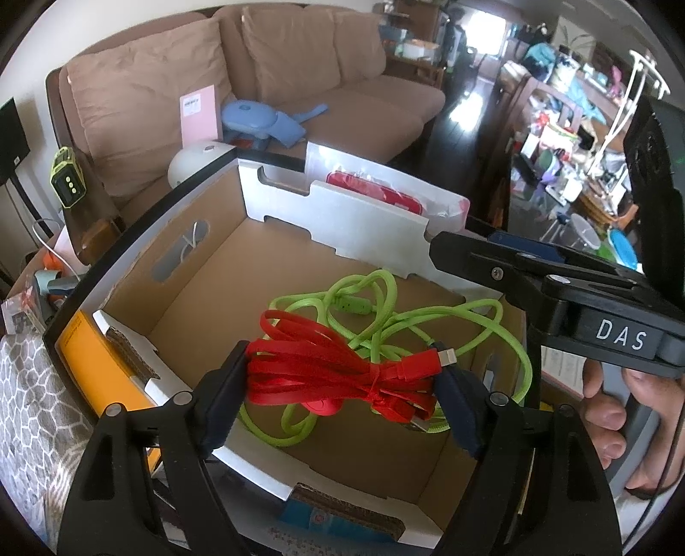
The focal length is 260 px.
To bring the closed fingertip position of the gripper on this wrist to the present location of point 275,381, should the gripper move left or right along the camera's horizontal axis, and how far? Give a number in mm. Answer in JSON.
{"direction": "left", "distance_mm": 25}

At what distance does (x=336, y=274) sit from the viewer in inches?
8.73

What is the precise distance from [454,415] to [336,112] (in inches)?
41.06

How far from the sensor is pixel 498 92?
131.1 centimetres

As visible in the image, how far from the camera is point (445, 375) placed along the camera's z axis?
87 mm

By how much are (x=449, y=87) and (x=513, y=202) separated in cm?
299.4

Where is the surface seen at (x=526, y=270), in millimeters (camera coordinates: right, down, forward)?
(70, -2, 82)

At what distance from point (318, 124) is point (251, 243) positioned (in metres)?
0.740

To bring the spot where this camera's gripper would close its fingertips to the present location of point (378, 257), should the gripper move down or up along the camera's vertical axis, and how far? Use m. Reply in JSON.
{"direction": "up", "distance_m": 0.050}

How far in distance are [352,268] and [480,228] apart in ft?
0.431

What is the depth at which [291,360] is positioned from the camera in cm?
9.4

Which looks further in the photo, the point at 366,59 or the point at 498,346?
the point at 366,59

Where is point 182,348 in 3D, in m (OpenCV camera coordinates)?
(-0.125, 0.057, 0.177)

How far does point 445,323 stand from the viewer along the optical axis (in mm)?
198

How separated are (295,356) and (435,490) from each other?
0.132 metres

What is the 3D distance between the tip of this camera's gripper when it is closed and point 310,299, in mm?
60

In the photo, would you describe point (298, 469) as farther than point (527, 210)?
No

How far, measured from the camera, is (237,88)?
0.760 metres

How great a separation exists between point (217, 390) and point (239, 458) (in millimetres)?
46

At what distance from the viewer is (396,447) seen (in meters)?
0.147

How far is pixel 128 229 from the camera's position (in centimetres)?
17.2

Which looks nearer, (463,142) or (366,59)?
(366,59)

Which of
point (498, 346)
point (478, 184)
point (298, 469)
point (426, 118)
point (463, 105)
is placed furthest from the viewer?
point (463, 105)

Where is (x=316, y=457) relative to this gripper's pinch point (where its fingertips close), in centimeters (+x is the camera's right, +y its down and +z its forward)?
(-1.5, 8.2, 1.0)

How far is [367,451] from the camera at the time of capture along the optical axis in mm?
145

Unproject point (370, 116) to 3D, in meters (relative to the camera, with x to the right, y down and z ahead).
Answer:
(0.119, -0.618, 0.890)

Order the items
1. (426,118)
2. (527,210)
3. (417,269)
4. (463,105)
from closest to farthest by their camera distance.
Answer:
(417,269) → (527,210) → (426,118) → (463,105)
